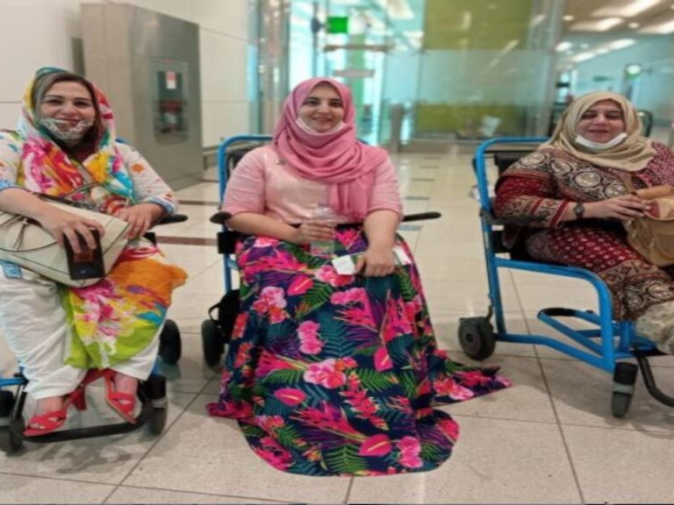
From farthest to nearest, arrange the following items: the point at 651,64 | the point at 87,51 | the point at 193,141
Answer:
the point at 651,64 > the point at 193,141 > the point at 87,51

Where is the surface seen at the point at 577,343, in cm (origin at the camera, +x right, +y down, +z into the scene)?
(103, 39, 264)

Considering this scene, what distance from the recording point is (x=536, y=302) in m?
3.21

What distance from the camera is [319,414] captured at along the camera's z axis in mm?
1743

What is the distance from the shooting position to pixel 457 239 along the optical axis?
15.0 ft

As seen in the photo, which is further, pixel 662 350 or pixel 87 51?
pixel 87 51

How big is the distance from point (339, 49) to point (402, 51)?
1.50 m

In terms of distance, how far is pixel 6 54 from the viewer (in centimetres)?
454

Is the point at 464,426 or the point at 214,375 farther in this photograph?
the point at 214,375

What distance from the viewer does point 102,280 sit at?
1.75 m

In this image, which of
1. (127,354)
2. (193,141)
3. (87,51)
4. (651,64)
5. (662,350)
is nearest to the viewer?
(127,354)

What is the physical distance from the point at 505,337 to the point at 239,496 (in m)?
1.29

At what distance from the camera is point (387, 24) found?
12591 mm

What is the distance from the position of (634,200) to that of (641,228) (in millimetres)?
96

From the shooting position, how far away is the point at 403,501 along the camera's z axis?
5.09ft

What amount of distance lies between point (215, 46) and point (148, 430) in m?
7.02

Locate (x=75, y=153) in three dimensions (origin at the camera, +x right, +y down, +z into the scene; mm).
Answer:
(-841, -318, 1931)

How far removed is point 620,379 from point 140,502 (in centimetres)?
147

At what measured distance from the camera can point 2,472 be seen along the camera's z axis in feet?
5.26

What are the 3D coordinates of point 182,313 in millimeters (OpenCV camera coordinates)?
(-749, 295, 2913)

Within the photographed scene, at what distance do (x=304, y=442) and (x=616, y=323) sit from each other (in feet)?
4.37

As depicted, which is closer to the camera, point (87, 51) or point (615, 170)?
point (615, 170)

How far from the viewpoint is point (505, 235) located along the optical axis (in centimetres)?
238
